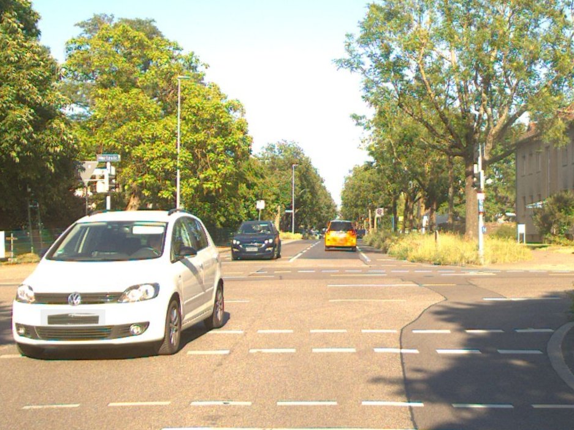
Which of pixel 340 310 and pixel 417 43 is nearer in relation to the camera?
pixel 340 310

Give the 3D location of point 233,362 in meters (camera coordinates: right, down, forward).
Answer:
(-0.54, 1.45, 10.26)

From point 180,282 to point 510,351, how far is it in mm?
3852

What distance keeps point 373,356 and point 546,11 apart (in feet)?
83.7

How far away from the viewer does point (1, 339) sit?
43.4ft

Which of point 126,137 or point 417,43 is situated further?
point 126,137

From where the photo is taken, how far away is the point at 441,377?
31.0 feet

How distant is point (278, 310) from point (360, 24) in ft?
79.3

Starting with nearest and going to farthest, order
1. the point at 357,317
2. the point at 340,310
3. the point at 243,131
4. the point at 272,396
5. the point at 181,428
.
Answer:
the point at 181,428
the point at 272,396
the point at 357,317
the point at 340,310
the point at 243,131

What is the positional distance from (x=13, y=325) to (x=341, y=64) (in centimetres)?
2553

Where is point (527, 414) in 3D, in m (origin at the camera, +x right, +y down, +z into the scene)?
(1.88, 1.49, 7.61)

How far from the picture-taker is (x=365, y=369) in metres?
9.85

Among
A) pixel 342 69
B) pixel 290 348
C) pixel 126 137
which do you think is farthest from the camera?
pixel 126 137

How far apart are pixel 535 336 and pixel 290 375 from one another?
4.18 m

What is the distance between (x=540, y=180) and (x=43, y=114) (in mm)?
40698

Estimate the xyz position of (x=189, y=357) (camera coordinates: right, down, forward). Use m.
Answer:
(-1.07, 1.50, 11.05)

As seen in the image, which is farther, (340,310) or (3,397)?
(340,310)

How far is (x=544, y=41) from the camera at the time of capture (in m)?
33.9

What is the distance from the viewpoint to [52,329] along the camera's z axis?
11000 millimetres

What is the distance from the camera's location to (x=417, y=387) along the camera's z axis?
28.9ft

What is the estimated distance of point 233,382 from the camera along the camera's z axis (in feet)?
30.0

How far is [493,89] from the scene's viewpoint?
114ft

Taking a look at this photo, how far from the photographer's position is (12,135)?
98.8ft
